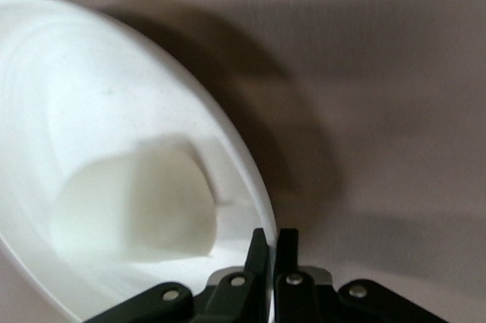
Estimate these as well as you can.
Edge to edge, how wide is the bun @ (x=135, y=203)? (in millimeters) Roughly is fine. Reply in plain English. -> The bun @ (x=135, y=203) measures 53 millimeters across.
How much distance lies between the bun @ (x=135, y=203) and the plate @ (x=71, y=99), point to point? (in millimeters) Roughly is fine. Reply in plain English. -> As the crow flies, the bun @ (x=135, y=203) to the plate @ (x=71, y=99) is 66 millimeters.
